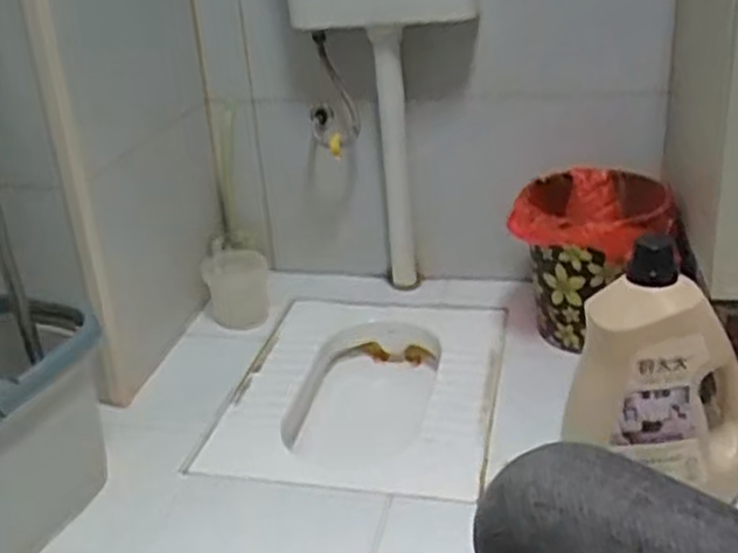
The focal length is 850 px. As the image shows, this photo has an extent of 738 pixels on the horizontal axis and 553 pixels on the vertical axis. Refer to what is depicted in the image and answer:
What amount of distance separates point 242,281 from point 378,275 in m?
0.31

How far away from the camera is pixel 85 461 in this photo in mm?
1165

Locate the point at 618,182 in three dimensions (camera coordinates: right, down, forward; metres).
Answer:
(0.440, -0.166, 1.507)

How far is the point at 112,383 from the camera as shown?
1413 millimetres

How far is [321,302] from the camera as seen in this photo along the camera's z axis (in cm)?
173.1

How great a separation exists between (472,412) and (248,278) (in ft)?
1.77

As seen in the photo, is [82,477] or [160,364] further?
[160,364]

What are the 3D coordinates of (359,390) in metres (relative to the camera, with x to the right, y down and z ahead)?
(-0.019, 0.210, 1.560)

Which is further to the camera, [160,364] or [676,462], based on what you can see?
[160,364]

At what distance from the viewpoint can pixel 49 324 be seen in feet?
3.95

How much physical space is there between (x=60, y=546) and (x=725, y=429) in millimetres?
864

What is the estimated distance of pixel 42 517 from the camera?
109.6 centimetres

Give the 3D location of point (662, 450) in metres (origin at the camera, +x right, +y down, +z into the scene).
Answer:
(0.354, 0.210, 1.030)

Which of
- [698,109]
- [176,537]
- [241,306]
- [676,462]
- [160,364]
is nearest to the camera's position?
[676,462]

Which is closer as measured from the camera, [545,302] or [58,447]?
[58,447]

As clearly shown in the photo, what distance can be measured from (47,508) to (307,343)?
0.62 metres

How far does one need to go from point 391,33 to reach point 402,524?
785mm

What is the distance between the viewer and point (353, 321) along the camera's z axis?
1.70m

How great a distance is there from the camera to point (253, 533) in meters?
1.17

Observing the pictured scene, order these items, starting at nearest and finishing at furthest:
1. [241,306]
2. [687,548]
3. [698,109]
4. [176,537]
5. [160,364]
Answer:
[687,548]
[176,537]
[698,109]
[160,364]
[241,306]

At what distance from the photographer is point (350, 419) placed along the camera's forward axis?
1462mm

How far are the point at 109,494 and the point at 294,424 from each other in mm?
346

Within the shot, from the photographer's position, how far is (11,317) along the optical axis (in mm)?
1175
